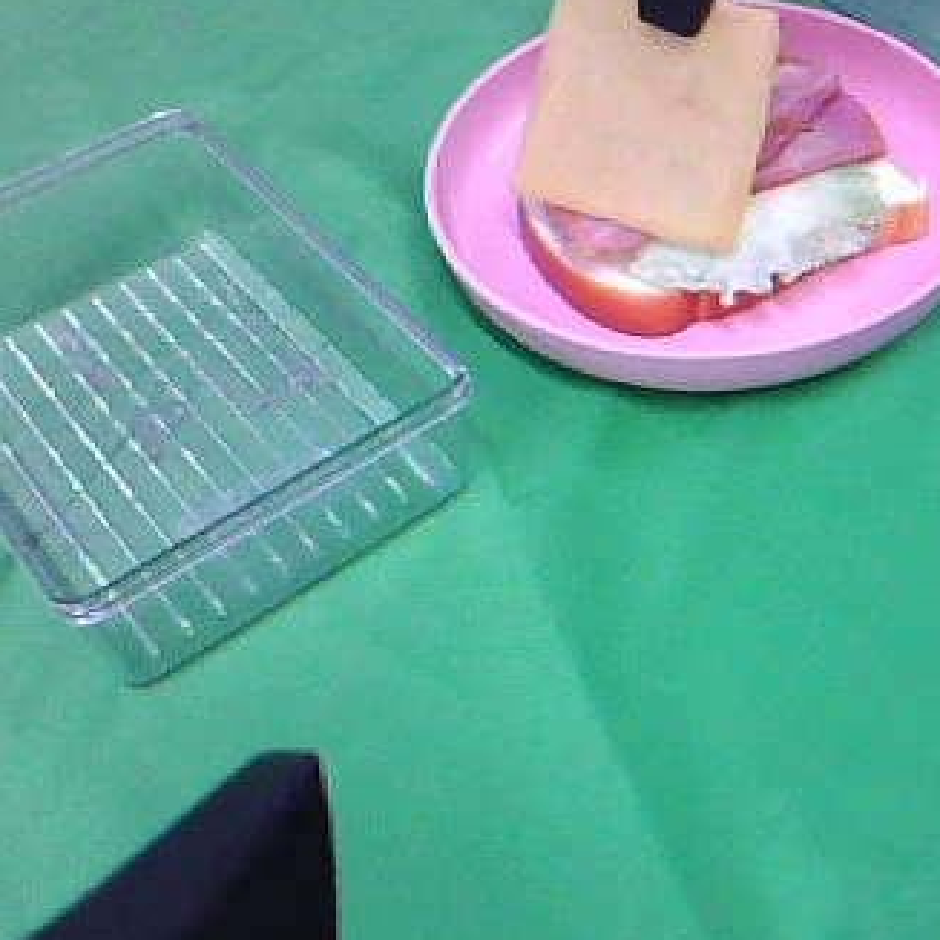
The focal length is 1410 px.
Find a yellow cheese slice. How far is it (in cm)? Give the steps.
Location: (619, 159)
Opposite edges: (535, 85), (762, 135)
Apparent size = √((762 - 535)² + (135 - 85)²) = 232 px
Actual size ≈ 8.0 cm
Distance from the camera = focal length × actual size / apparent size = 1410 × 8.0 / 232 = 48.6 cm
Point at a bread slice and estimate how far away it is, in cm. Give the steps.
Location: (832, 217)
Opposite edges: (545, 273), (927, 227)
Apparent size = √((927 - 545)² + (273 - 227)²) = 385 px
Actual size ≈ 14.1 cm
Distance from the camera = focal length × actual size / apparent size = 1410 × 14.1 / 385 = 51.6 cm
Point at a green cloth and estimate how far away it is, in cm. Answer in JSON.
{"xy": [691, 720], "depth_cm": 40.7}
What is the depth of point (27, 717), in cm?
41.4
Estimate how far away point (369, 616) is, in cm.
43.3
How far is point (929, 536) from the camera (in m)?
0.45
